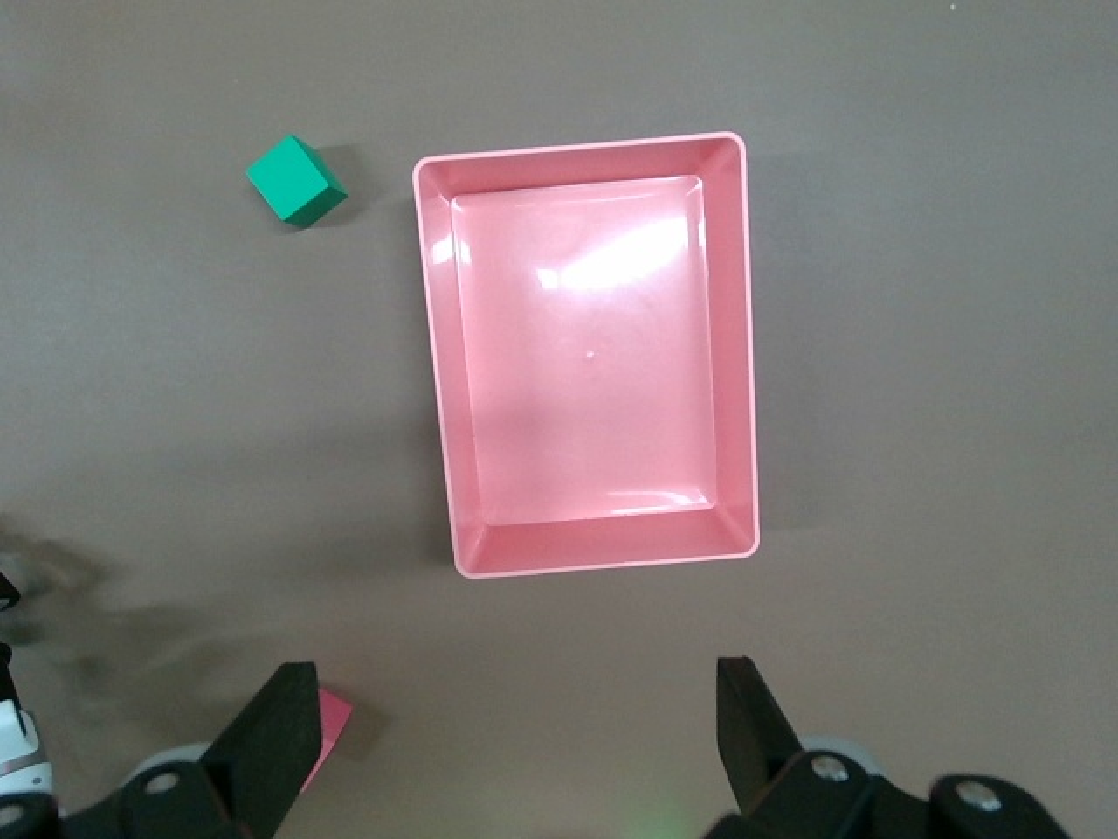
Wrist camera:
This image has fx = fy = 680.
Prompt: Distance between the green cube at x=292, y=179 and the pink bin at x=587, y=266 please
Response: Just about 9.8 inches.

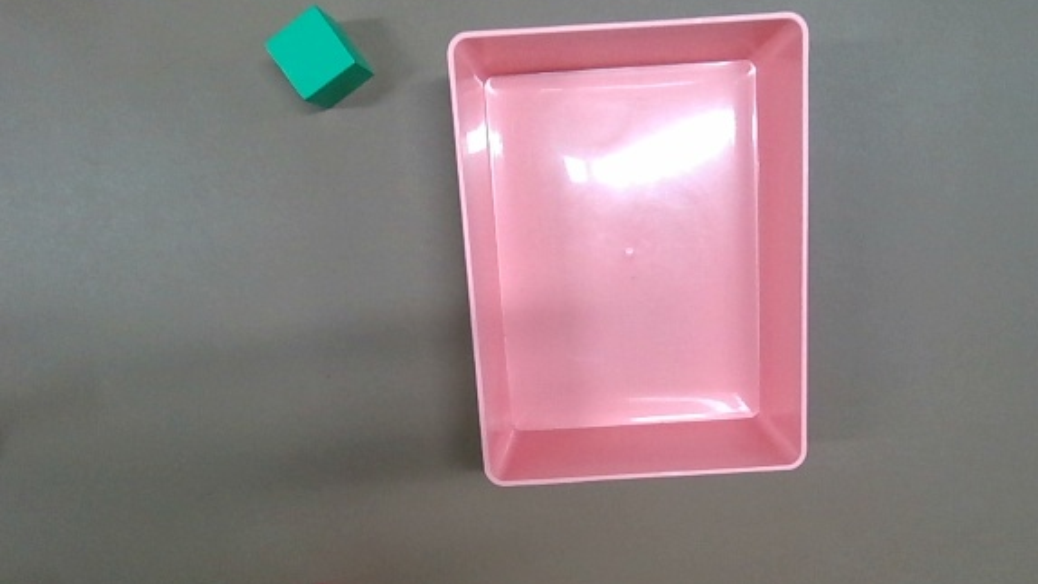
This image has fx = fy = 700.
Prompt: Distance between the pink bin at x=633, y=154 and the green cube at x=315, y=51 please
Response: Just about 9.9 inches.

